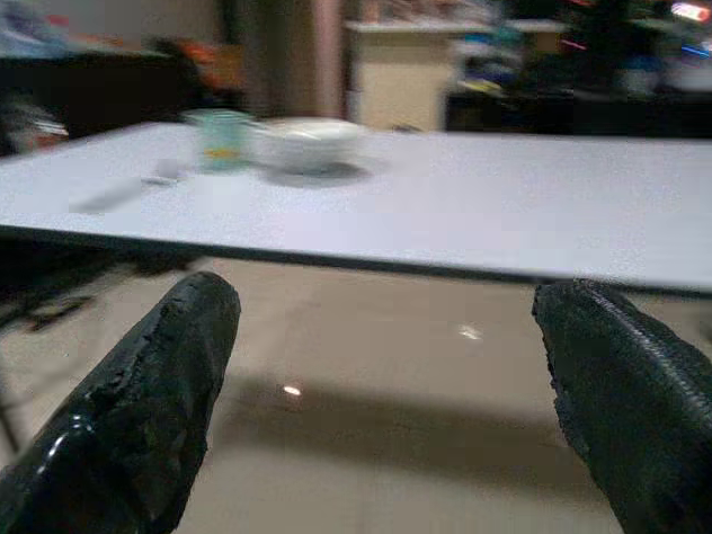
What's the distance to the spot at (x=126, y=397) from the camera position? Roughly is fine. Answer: Around 6 centimeters.
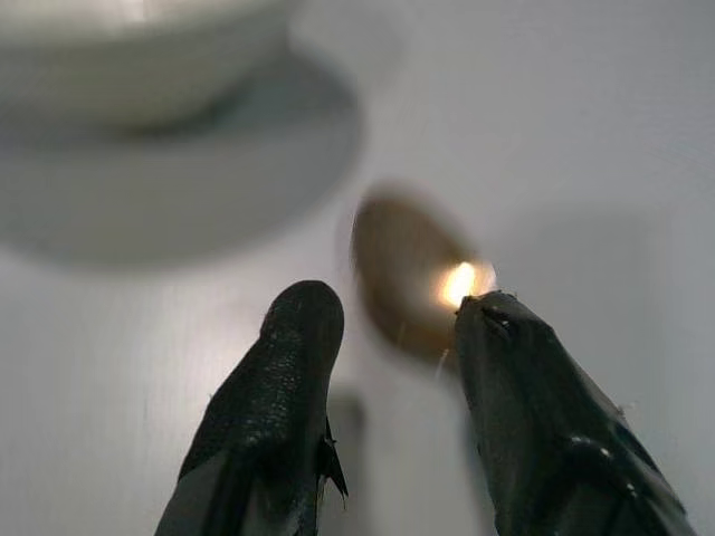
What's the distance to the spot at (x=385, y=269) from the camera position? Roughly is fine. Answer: Around 15 centimeters.
